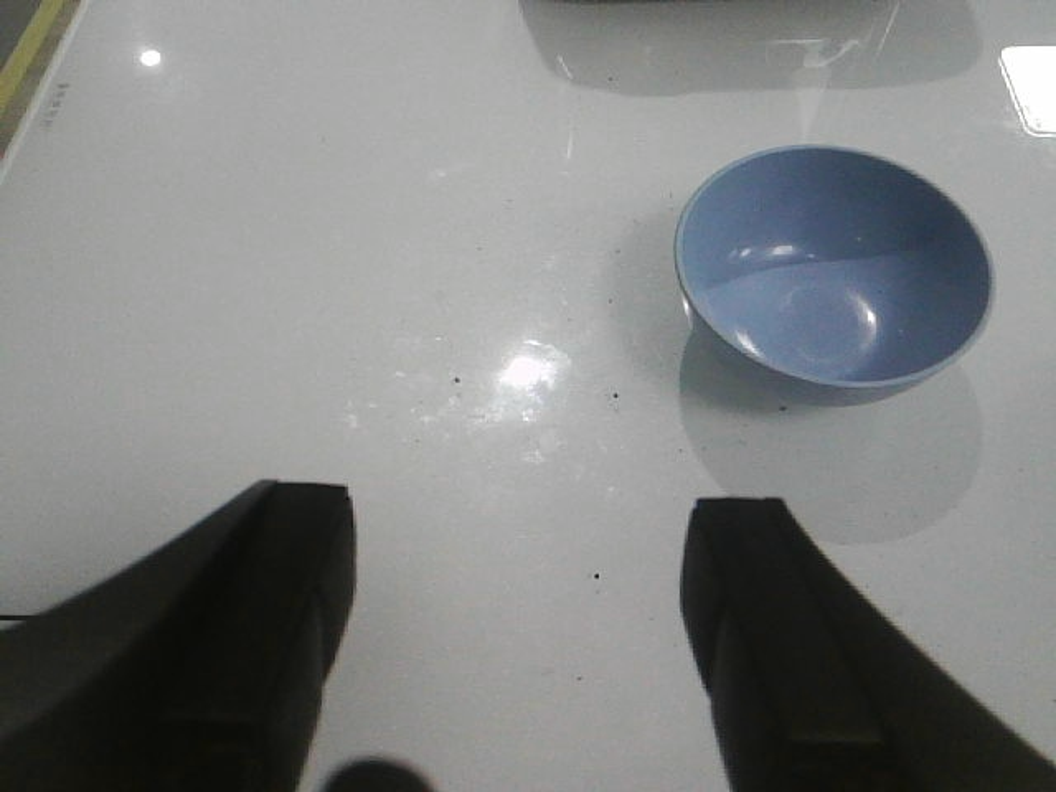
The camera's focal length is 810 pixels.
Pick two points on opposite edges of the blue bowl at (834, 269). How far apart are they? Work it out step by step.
Actual span ≈ 13.2 cm
Edge pixels: (682, 216), (984, 316)
Apparent span = √((984 − 682)² + (316 − 216)²) = 318 px
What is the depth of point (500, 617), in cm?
33.4
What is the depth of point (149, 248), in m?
0.448
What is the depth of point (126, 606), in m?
0.079
